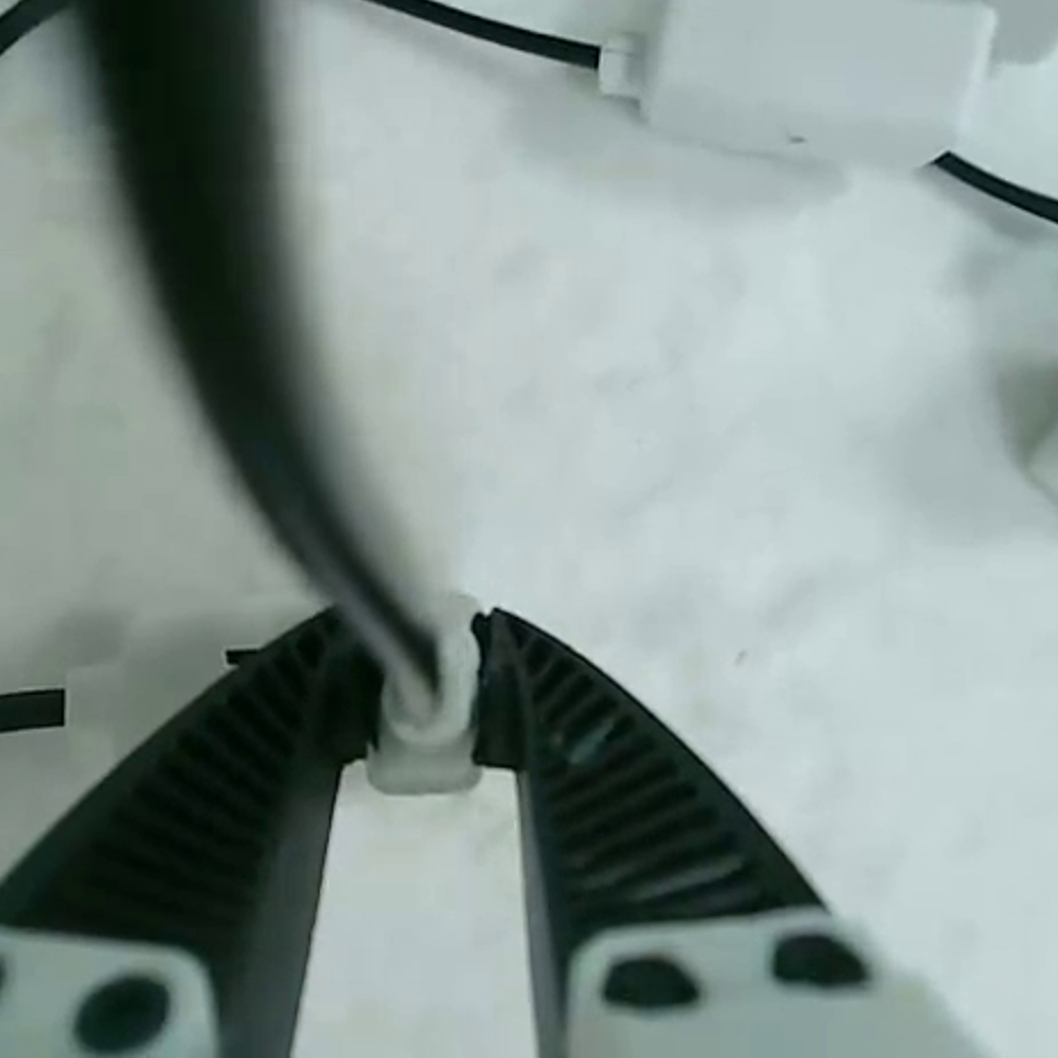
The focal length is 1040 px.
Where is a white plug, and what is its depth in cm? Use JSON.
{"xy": [794, 65], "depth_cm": 15.1}
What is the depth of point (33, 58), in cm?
17.9
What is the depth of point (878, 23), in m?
0.149
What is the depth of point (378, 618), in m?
0.125
